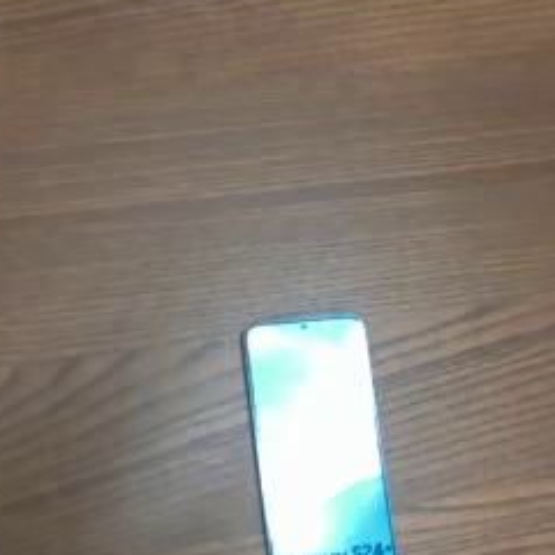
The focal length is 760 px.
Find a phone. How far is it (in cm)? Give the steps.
Pixel: (306, 357)
Edges: (257, 458), (379, 442)
Span in the image = √((379 - 257)² + (458 - 442)²) = 123 px
True span ≈ 7.4 cm
Distance from the camera = focal length · true span / span in the image = 760 · 7.4 / 123 = 45.7 cm
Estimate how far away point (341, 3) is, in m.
0.52
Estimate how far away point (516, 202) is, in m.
0.52
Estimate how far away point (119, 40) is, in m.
0.48
